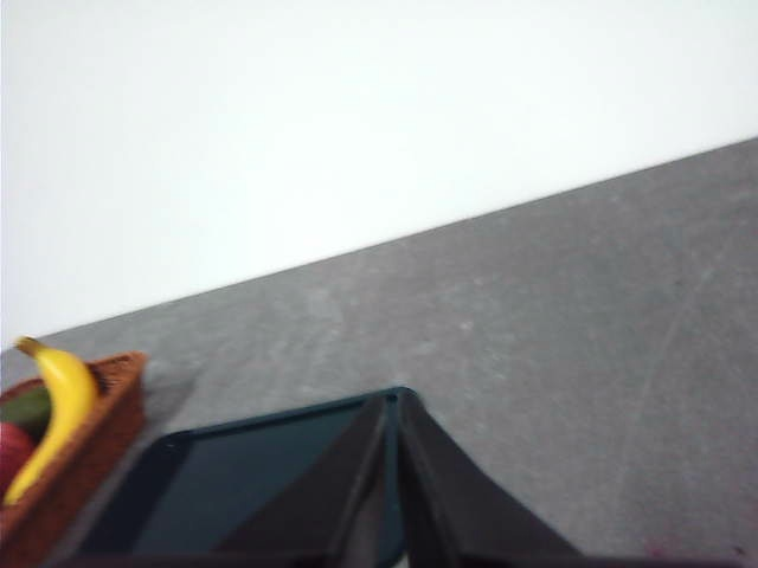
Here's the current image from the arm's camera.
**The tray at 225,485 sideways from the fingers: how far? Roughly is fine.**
left: 0.13 m

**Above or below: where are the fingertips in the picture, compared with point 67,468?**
above

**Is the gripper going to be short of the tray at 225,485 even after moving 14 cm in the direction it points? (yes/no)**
yes

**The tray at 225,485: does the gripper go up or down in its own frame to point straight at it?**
down

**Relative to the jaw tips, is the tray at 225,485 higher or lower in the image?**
lower

